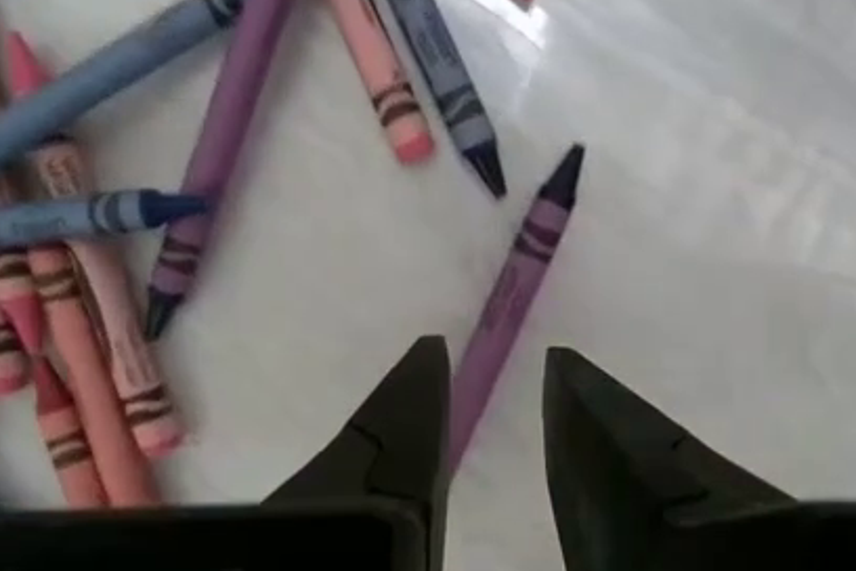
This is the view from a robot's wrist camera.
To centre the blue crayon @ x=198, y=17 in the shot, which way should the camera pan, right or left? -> Left
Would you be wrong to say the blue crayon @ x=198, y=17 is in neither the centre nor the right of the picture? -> No
